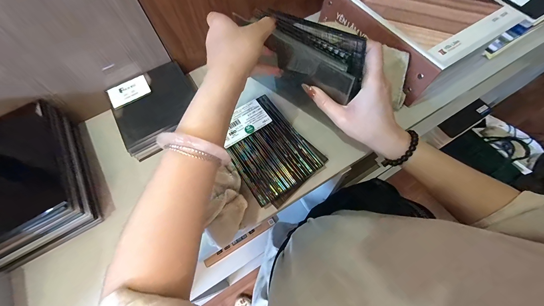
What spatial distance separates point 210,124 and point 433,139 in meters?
1.110

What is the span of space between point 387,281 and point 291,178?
0.503ft

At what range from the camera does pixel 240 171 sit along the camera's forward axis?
313 mm

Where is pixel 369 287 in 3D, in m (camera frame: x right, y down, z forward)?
(0.084, 0.115, 0.198)

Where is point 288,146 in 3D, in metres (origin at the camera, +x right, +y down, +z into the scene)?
(0.023, -0.010, 0.327)

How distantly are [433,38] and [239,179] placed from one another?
330 mm

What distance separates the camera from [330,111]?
287 millimetres

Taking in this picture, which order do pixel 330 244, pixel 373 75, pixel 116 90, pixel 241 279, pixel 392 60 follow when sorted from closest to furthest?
1. pixel 373 75
2. pixel 330 244
3. pixel 392 60
4. pixel 116 90
5. pixel 241 279

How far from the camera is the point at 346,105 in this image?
0.930 ft

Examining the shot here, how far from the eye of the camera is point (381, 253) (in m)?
0.224

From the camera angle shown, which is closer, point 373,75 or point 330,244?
point 373,75

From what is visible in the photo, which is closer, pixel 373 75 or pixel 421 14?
pixel 373 75

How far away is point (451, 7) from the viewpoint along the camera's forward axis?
1.141 feet

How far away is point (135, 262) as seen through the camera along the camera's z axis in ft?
0.531

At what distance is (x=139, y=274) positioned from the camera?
15.9cm

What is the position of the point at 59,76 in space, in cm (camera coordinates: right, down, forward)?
(-39.5, -14.3, 43.0)

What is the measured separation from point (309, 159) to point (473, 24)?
29.8 cm

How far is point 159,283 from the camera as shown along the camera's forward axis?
0.163 m

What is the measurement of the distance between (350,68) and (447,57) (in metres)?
0.134

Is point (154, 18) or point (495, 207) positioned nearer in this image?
point (495, 207)

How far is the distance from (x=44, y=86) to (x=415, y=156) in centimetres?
60.6

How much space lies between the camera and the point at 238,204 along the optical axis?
0.274 meters

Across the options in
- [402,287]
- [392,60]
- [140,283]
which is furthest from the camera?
[392,60]
